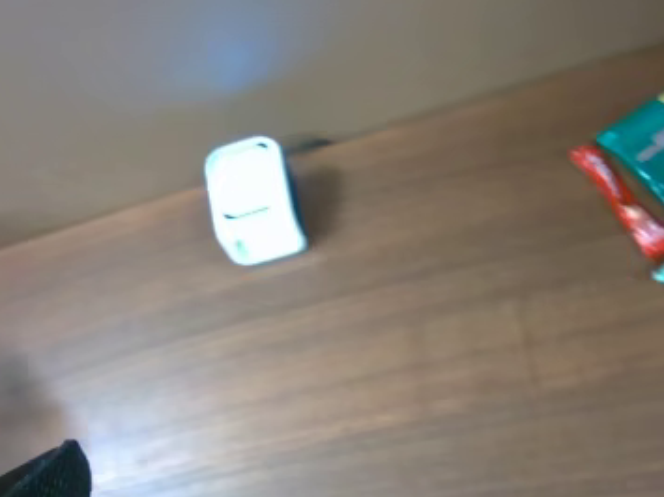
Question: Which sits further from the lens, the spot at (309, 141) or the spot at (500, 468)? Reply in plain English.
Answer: The spot at (309, 141) lies farther out.

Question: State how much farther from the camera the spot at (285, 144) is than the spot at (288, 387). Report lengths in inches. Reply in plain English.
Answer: I'd say 6.8 inches.

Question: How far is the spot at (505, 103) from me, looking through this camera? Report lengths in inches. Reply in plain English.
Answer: 29.3 inches from the camera.

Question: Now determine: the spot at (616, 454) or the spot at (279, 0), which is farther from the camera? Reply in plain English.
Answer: Probably the spot at (279, 0).

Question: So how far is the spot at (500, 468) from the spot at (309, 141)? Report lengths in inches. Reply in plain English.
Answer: I'd say 18.6 inches.

